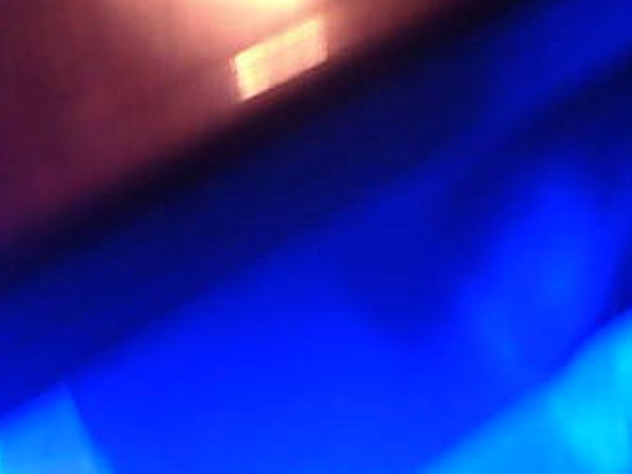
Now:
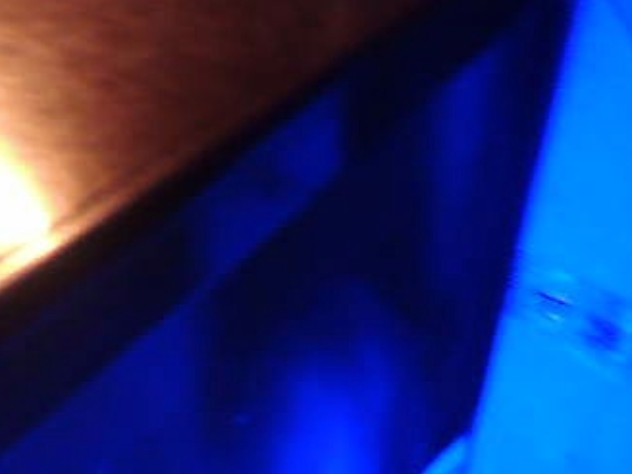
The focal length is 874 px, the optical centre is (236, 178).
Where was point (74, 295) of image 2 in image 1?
[476, 56]
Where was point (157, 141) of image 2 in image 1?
out of view
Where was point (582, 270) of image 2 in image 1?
out of view
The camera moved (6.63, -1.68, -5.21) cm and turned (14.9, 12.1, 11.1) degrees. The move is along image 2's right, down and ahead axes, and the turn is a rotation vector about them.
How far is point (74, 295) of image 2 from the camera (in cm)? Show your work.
In image 1: (476, 56)
Lens distortion: small
Corrected for the turn = (476, 56) rotated by (-14.9, -12.1, -11.1) degrees = (280, 260)
Parallax in x = 280 − 74 = 206 px
Pixels from centre = 280 − 236 = 44 px
Depth = (focal length × move right − pixels from centre × move ahead) / parallax = (874 × 6.63 − 44 × (-5.21)) / 206 = (5794.62 − (-229.24)) / 206 = 6023.86 / 206 = 29.2 cm
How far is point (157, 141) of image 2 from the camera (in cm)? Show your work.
In image 1: out of view, so can't triangulate
Depth ≈ 33.6 cm
